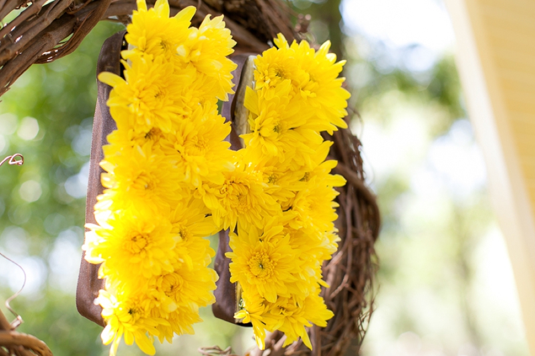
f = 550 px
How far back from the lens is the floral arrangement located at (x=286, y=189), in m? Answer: 0.387 meters
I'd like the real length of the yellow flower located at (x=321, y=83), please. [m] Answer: 0.083 meters
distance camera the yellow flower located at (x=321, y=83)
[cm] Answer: 39.9 centimeters
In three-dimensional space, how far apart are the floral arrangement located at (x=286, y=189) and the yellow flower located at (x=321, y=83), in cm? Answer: 8.3 centimeters
